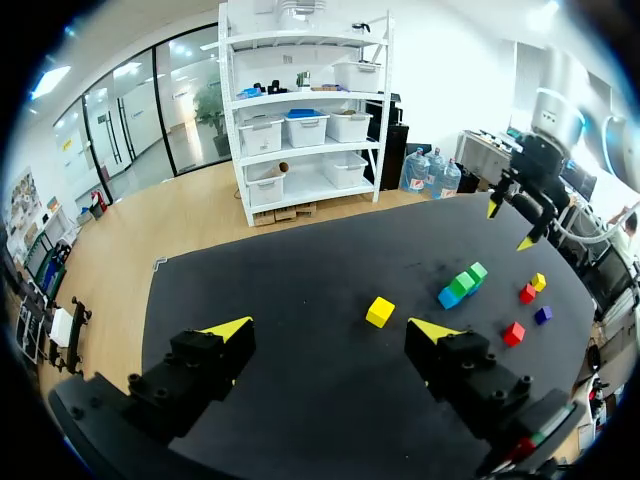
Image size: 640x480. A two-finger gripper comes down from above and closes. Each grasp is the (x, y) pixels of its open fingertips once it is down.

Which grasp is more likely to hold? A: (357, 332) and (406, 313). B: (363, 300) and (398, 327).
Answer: B

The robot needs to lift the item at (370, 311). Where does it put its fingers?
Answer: [[364, 306], [393, 323]]

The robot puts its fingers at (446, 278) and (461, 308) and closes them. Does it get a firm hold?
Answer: Yes

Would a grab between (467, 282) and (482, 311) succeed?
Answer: No

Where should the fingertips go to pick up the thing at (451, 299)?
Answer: [[448, 280], [463, 304]]

